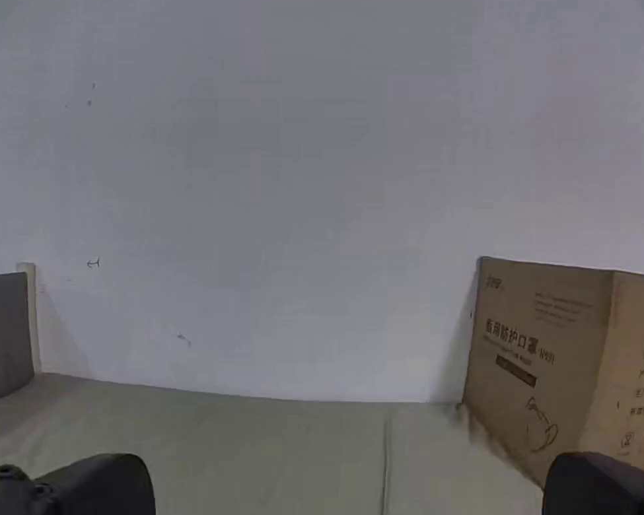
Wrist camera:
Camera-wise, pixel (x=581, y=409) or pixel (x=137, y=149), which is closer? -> Pixel (x=581, y=409).
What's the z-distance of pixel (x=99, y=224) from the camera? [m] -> About 1.075 m.
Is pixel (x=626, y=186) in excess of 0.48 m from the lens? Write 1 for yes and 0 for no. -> 1
